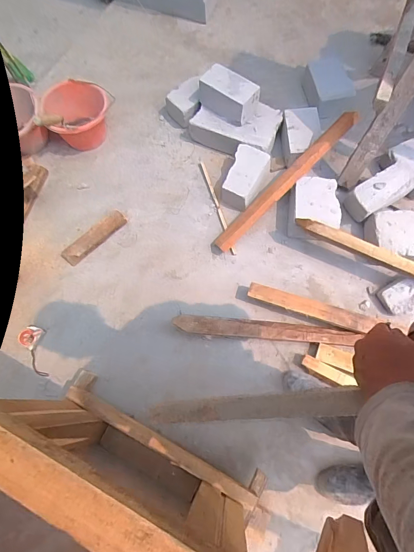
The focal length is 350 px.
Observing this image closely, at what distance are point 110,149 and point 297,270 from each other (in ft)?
3.04

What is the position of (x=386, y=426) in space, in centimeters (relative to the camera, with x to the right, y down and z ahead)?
(16.6, 13.9, 32.1)

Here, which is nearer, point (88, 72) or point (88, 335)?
point (88, 335)

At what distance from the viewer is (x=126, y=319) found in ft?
3.95

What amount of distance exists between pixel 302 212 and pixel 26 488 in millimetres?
1041

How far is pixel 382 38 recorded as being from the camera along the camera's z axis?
155.9 cm

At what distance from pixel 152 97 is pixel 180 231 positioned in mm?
720

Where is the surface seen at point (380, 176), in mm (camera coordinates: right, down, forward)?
(581, -334, 1166)

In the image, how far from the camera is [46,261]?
4.217 ft

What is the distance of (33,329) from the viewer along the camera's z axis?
1.19 metres

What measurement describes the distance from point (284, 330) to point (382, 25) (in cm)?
152.9

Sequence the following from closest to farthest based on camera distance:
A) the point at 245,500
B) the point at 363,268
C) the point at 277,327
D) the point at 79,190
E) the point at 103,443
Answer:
the point at 245,500 < the point at 103,443 < the point at 277,327 < the point at 363,268 < the point at 79,190

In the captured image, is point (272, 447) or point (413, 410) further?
point (272, 447)

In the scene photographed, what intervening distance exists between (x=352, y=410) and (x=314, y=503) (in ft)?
2.33

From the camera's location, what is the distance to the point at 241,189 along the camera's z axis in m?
1.23

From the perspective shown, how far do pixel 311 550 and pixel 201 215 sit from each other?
3.532 feet

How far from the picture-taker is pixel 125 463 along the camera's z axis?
3.030 ft

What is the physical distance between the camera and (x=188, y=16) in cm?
176.1

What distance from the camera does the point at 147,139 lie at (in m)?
1.47

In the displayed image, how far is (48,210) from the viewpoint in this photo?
1.35 m

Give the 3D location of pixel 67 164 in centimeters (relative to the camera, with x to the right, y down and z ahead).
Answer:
(-57.4, -45.9, 143.3)

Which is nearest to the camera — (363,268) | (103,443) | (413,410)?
(413,410)
